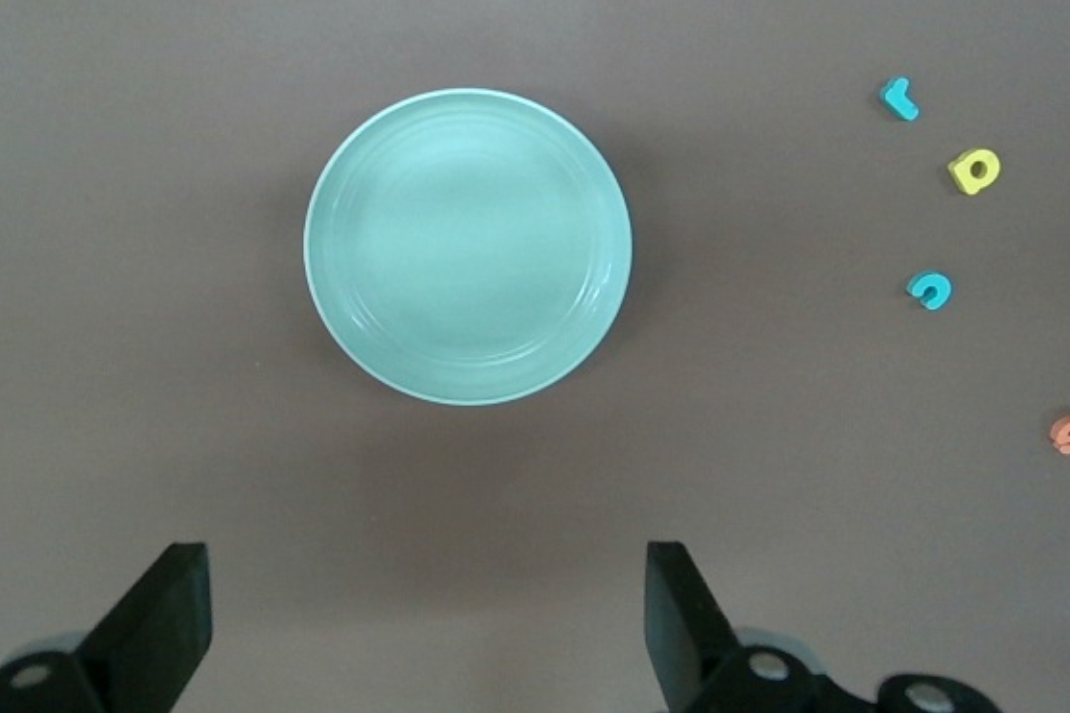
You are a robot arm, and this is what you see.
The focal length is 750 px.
Input: Edge to edge, how wide is the green plate, in cm?
Output: 19.6
Input: what is distance of the green plate to the camera
Measure in cm.
Output: 46.4
